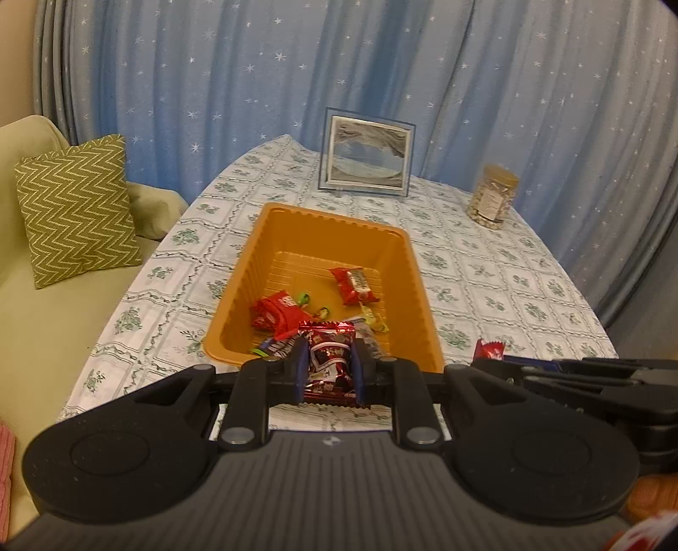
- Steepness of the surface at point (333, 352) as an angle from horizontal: 16 deg
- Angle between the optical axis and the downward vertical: 51 deg
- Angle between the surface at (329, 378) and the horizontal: 31 deg
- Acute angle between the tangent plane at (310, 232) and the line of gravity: 16 deg
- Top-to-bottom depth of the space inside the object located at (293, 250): 6.3 cm
